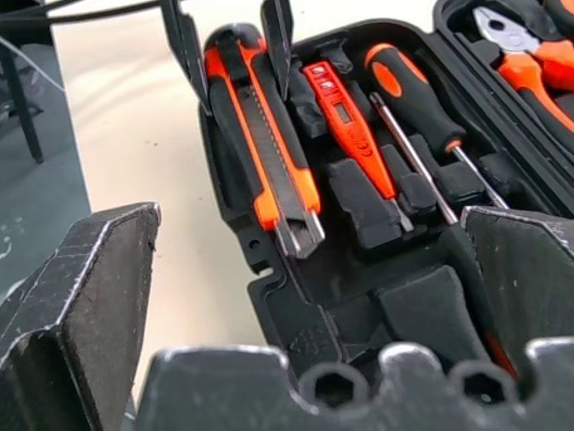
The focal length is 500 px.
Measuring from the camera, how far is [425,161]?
0.248 m

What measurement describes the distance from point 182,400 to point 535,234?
0.193 feet

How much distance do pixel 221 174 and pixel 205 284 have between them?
5.6 centimetres

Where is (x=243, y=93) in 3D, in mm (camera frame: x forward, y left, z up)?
(260, 23, 64)

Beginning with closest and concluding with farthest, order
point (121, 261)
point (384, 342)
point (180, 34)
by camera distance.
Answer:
point (121, 261)
point (384, 342)
point (180, 34)

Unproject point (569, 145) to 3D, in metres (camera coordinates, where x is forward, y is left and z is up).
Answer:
(0.230, -0.130, 0.033)

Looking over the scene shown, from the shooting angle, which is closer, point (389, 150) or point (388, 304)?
point (388, 304)

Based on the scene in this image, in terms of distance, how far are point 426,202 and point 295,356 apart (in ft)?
0.299

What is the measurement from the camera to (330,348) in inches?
7.86

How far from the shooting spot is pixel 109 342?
72 mm

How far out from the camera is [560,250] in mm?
71

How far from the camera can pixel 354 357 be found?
0.200m

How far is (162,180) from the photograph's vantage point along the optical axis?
0.293m

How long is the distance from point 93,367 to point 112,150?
0.270 meters

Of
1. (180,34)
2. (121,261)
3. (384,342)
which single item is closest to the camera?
(121,261)

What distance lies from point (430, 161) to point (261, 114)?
0.087 meters

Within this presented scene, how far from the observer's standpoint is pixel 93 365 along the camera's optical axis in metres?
0.066

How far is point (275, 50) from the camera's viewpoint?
259 millimetres

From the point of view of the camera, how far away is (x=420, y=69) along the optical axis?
28.3cm

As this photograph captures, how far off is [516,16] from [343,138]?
0.136 meters

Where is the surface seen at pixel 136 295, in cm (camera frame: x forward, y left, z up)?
(8.7, 2.6, -1.4)

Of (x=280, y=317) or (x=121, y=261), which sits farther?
(x=280, y=317)
